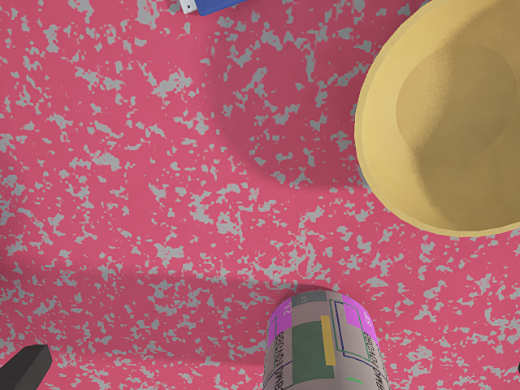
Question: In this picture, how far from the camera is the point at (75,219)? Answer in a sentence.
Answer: The distance from the camera to the point at (75,219) is 23 centimeters.

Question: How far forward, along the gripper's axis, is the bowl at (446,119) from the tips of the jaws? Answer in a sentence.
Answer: In the pointing direction, the distance still to close between the jaws and the bowl is 13 centimeters.

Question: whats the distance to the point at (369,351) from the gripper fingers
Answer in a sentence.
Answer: Right now, the point at (369,351) is 13 centimeters from the gripper tips.

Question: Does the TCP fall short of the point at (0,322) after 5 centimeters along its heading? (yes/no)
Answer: yes

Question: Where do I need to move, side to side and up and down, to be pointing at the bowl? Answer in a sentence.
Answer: Lining up the fingers on the bowl means moving them 8 centimeters right and 2 centimeters up.

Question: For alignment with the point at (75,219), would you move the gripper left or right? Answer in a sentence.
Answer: For alignment with the point at (75,219), the direction of travel is left.

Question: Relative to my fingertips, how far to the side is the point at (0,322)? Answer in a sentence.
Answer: I need to move sideways to line up with the point at (0,322), and the move is 18 centimeters left.

